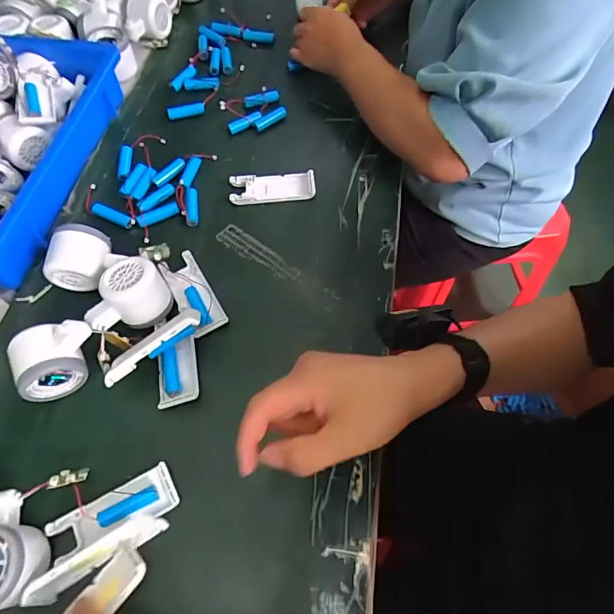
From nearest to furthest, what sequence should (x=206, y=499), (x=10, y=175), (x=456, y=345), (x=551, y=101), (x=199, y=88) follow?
(x=456, y=345) → (x=206, y=499) → (x=551, y=101) → (x=10, y=175) → (x=199, y=88)

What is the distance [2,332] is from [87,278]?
0.352ft

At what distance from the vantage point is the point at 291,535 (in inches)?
14.76

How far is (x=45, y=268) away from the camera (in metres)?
0.45

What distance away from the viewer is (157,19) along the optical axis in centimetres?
70.1

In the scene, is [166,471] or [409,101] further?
[409,101]

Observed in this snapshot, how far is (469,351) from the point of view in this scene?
343 millimetres

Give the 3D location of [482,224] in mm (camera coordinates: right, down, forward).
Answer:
(284, -135, 710)

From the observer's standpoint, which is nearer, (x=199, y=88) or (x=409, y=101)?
(x=409, y=101)

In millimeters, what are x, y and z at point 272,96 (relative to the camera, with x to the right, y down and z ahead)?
(-49, -302, 629)

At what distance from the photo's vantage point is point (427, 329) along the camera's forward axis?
376 millimetres

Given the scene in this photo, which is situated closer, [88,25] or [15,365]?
[15,365]

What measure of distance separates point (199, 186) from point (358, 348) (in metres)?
0.28

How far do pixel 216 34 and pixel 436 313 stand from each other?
607 mm

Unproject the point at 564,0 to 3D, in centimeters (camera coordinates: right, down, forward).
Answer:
(24.1, -28.6, 40.9)

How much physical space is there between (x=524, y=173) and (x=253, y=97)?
0.40m

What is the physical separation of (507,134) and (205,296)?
36.7 centimetres

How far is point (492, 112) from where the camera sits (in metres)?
0.45

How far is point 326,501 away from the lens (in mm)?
382

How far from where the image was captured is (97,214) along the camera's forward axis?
53.0 centimetres

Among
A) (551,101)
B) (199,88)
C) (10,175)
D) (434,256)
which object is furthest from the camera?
(434,256)

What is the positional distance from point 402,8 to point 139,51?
1.400 feet

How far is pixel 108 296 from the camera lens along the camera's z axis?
424 millimetres
